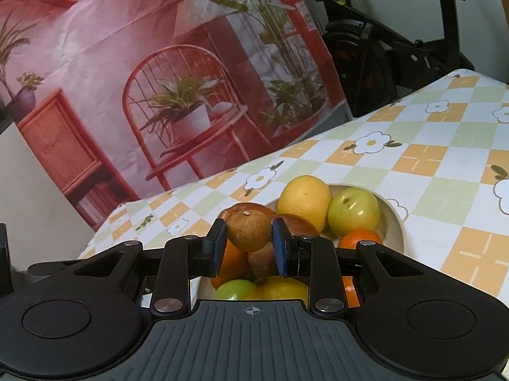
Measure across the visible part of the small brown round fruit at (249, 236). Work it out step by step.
Physical size ≈ 2.1 cm
Opposite edges: (248, 210), (250, 252)
Size in the image = √((250 - 248)² + (252 - 210)²) = 42 px
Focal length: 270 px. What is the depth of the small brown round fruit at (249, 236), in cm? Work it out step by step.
Depth = focal length × physical size / size in the image = 270 × 2.1 / 42 = 13.5 cm
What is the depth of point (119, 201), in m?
0.854
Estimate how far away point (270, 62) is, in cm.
105.1
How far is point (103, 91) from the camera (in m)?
0.780
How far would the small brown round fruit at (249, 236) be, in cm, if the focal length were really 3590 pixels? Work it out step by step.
Depth = focal length × physical size / size in the image = 3590 × 2.1 / 42 = 179.5 cm
